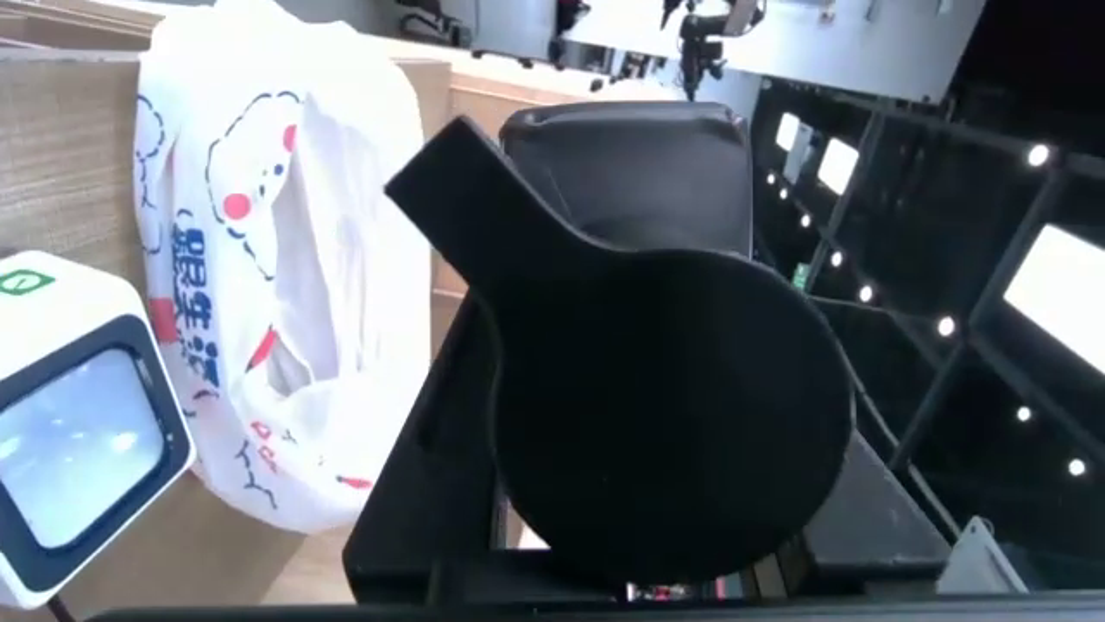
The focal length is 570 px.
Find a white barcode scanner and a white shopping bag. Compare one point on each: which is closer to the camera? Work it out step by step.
White barcode scanner: pixel (97, 450), depth ≈ 22.3 cm
White shopping bag: pixel (278, 132), depth ≈ 28.0 cm
Compare the depths: 22.3 < 28.0
Closer: white barcode scanner
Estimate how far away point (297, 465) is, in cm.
35.7
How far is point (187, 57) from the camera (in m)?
0.27
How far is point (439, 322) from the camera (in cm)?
83.9
